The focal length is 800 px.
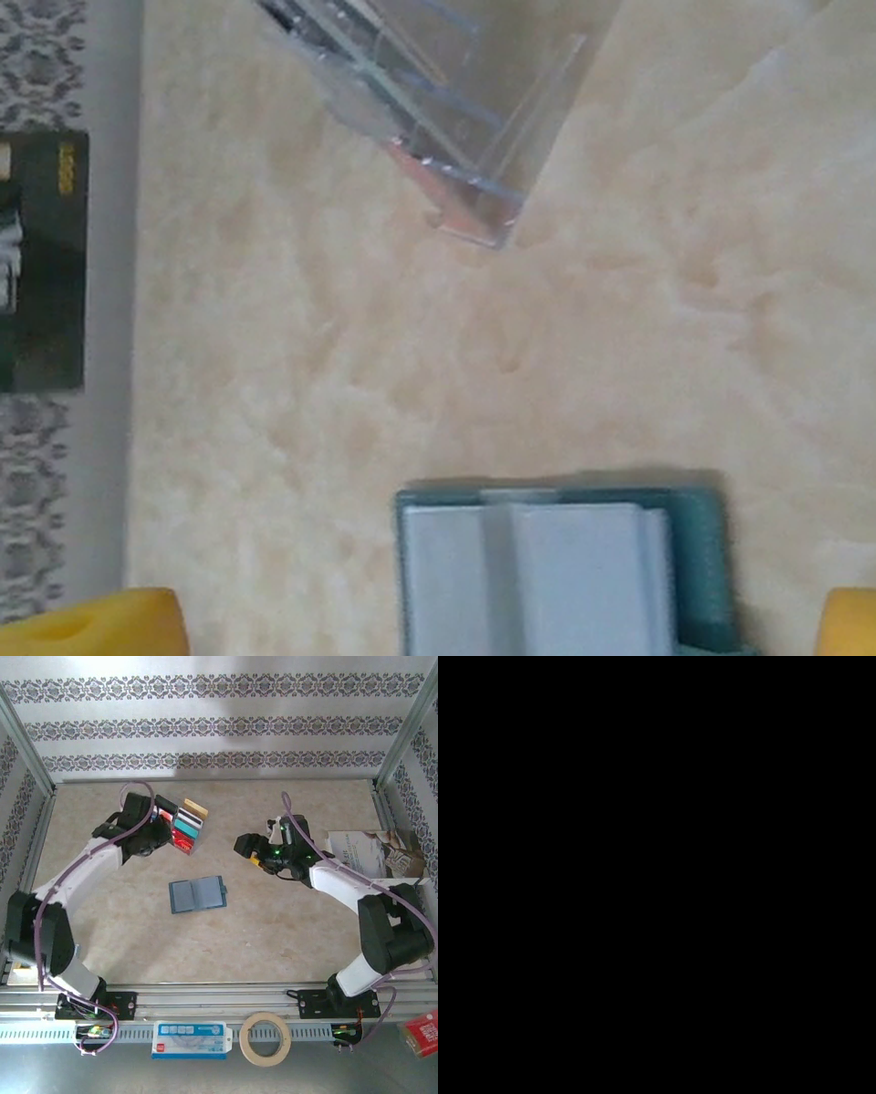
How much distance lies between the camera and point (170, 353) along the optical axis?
598 millimetres

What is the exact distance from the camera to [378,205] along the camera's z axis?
363mm

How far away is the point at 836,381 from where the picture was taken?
186 mm

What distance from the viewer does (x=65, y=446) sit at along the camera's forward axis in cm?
71.0

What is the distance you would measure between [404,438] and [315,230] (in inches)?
5.20

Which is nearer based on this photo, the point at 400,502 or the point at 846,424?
the point at 846,424

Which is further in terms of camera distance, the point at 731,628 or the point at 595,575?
the point at 595,575

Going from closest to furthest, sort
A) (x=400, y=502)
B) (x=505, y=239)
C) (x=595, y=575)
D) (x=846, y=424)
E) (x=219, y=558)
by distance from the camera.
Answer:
1. (x=846, y=424)
2. (x=595, y=575)
3. (x=505, y=239)
4. (x=400, y=502)
5. (x=219, y=558)

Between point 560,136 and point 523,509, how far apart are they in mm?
125

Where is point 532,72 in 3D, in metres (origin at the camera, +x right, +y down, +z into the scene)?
(0.034, -0.090, 0.279)

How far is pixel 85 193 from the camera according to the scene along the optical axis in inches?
10.06

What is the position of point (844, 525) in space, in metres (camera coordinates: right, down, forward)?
(0.097, 0.047, 0.182)

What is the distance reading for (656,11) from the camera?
235mm

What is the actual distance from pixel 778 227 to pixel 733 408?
0.05 meters

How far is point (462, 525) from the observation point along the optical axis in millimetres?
289

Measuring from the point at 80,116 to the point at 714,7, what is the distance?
2.126 feet

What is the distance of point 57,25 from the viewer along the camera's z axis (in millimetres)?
715

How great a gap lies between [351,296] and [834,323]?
0.782ft

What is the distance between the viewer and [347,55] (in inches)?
9.55

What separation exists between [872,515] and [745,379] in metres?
0.05

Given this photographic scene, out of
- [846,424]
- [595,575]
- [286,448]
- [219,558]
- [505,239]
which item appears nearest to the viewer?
[846,424]

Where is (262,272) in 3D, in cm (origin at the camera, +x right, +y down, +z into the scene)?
(-10.1, -3.2, 46.9)

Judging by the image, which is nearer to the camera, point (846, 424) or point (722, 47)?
point (846, 424)
